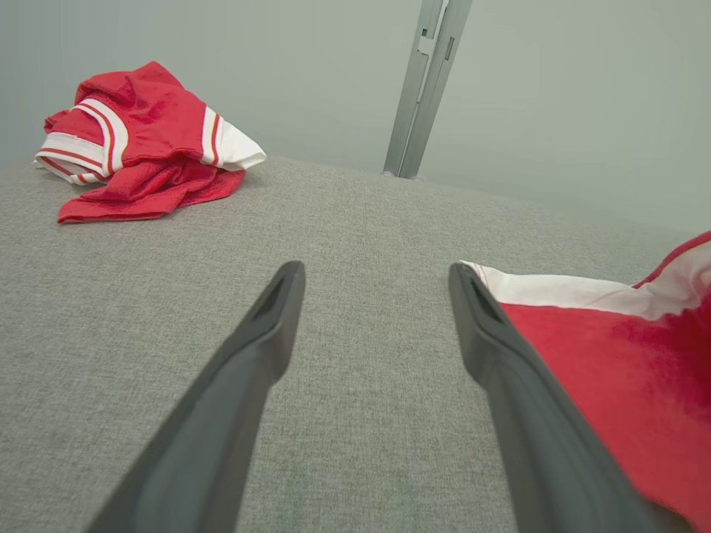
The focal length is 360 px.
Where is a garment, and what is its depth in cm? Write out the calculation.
Location: (140, 139)
Edge pixels: (48, 170), (221, 117)
Span in the image = √((221 - 48)² + (170 - 117)²) = 181 px
Real span ≈ 15.1 cm
Depth = focal length × real span / span in the image = 360 × 15.1 / 181 = 30.0 cm
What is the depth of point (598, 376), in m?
0.223
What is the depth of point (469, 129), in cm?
69.9
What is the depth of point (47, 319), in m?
0.194
